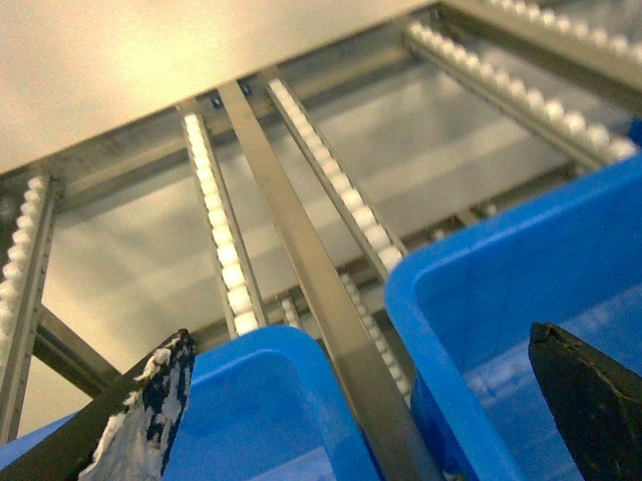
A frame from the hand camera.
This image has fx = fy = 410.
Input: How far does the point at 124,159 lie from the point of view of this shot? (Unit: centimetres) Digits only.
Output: 76.4
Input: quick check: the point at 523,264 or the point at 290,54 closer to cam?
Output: point at 523,264
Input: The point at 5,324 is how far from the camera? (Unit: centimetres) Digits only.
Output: 51.4
